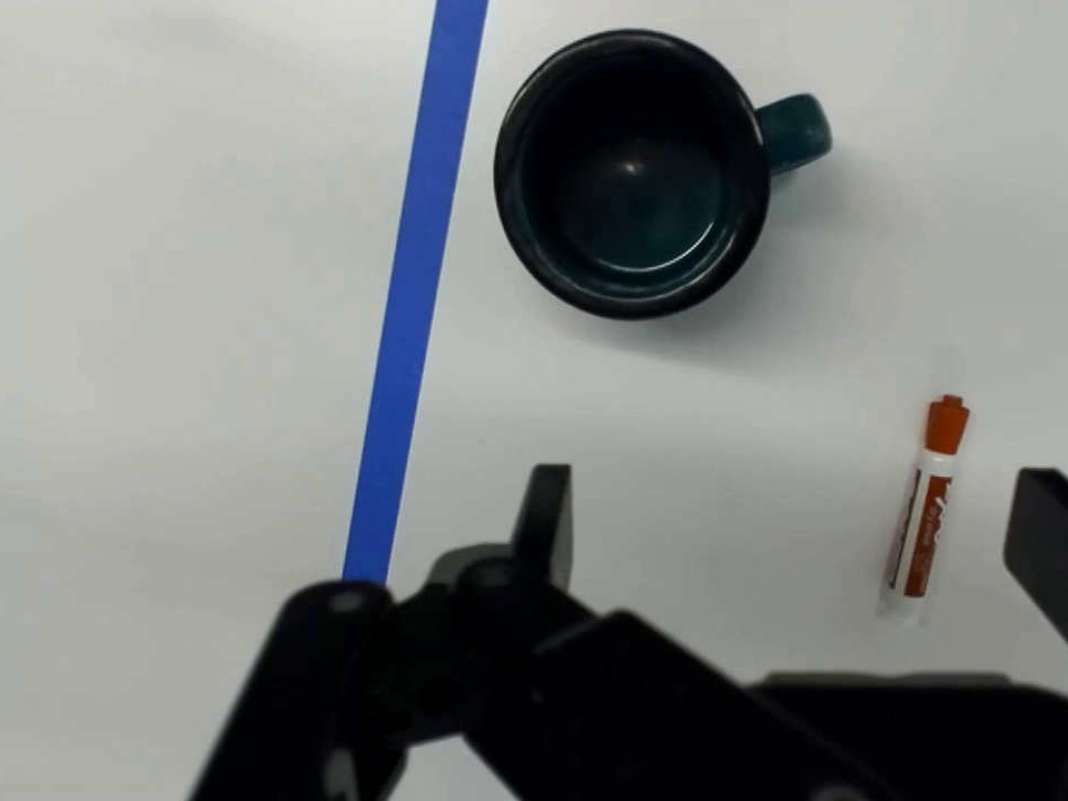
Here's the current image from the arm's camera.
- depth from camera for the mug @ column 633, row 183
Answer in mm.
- 383 mm
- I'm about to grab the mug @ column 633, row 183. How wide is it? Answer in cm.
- 10.4 cm
